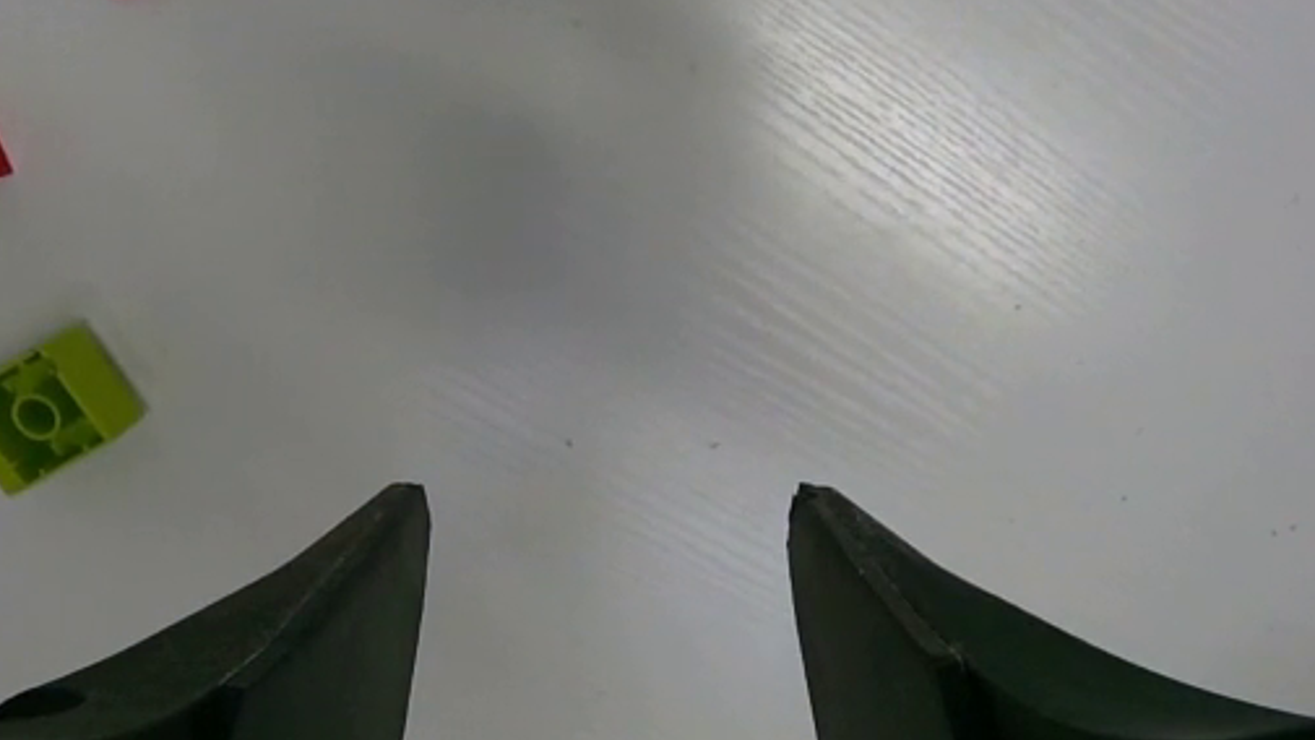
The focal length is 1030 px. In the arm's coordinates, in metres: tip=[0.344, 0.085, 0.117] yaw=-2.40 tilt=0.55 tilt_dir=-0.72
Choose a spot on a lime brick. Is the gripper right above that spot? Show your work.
Lime brick: at (61, 402)
Where the gripper would land: (641, 282)
Gap right in the picture ≈ -0.157 m
Gap up in the picture ≈ -0.030 m
Picture right, in the arm's axes = (cos(yaw), sin(yaw)) = (cos(-2.40), sin(-2.40)) = (-0.737, -0.675)
Picture up, in the arm's axes = (-sin(yaw), cos(yaw)) = (0.675, -0.737)
Move = gap right × picture right + gap up × picture up = -0.157 × (-0.737, -0.675) + (-0.030) × (0.675, -0.737) = (0.095, 0.128) m
Goal = tip + move = (0.344, 0.085) + (0.095, 0.128) = (0.439, 0.213) m
Distance to move = √(0.095² + 0.128²) = 0.159 m
Lined up (within 0.02 m)? 0.159 ≥ 0.02, so no
